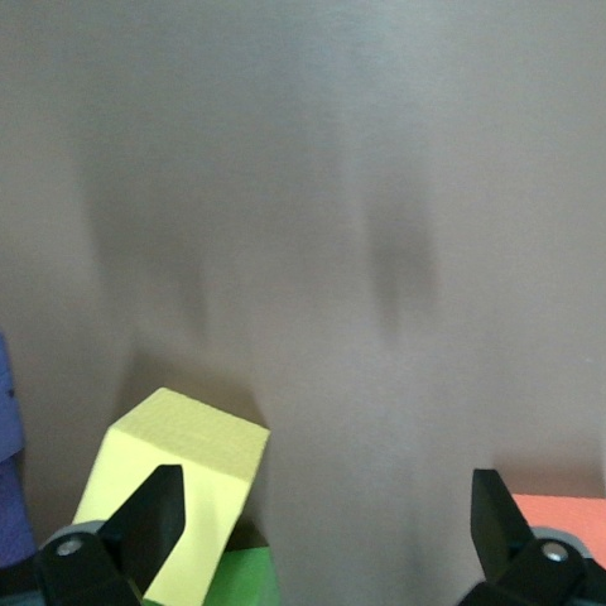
How far left/right must the TCP travel to sit in line with the yellow block near <193, 466>, in centimeters?

5.4 cm to the left

How much more forward travel do the fingers need to be level with the yellow block near <193, 466>, in centimeters?

around 2.3 cm

